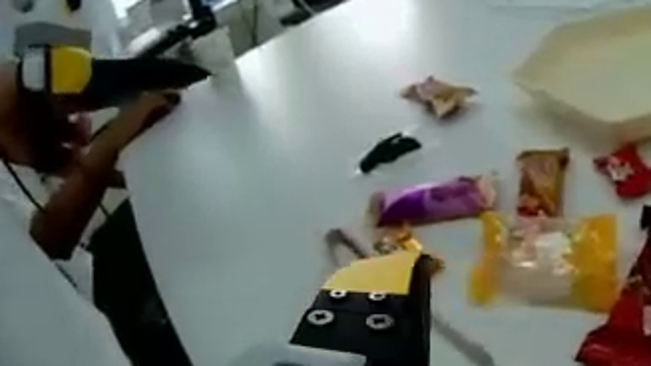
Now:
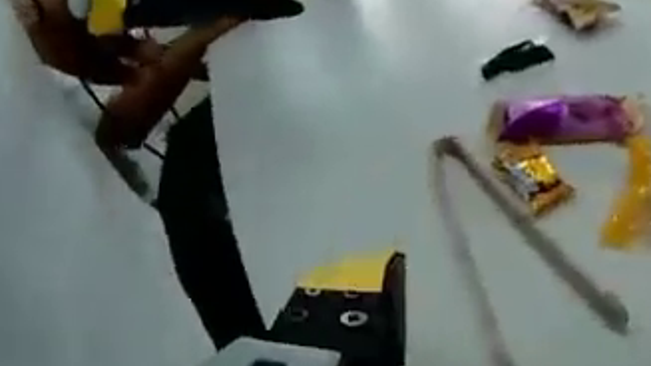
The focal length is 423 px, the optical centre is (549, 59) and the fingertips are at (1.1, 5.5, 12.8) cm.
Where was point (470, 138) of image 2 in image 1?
[354, 226]
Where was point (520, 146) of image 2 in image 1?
[396, 229]
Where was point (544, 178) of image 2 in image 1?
[415, 254]
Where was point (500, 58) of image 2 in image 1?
[375, 151]
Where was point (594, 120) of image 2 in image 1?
[451, 200]
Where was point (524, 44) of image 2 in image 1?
[394, 137]
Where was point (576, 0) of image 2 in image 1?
[437, 91]
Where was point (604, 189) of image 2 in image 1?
[466, 258]
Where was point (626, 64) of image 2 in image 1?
[482, 144]
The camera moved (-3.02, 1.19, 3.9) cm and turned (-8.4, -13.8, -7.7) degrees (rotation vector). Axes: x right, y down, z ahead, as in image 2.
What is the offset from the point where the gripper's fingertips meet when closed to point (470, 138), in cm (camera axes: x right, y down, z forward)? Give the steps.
Match in image 1: (354, 226)
Lens distortion: too large to triangulate
Depth by eye ≈ 24.0 cm
Right of the camera ≈ -4.6 cm
Down from the camera ≈ 4.6 cm
From the fingertips = (right, down, depth) − fingertips = (-4.6, 4.6, 24.0) − (1.1, 5.5, 12.8) = (-5.7, -0.9, 11.2) cm
Between the fingers? no
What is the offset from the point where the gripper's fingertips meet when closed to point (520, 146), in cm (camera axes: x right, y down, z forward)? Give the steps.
Match in image 1: (396, 229)
Lens distortion: too large to triangulate
Depth by eye ≈ 22.0 cm
Right of the camera = (x − centre x) × depth / focal length = (520 − 549) × 22.0 / 423 = -1.5 cm
Down from the camera = (y − centre y) × depth / focal length = (146 − 59) × 22.0 / 423 = 4.5 cm
From the fingertips = (right, down, depth) − fingertips = (-1.5, 4.5, 22.0) − (1.1, 5.5, 12.8) = (-2.6, -1.0, 9.2) cm
Between the fingers? no
